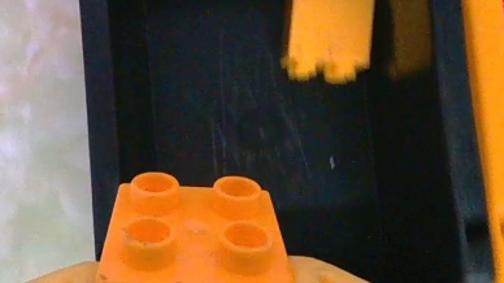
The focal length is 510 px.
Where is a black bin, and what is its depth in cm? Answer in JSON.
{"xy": [365, 162], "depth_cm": 22.7}
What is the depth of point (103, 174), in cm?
16.0
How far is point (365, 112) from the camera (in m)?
0.228
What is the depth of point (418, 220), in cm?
18.0
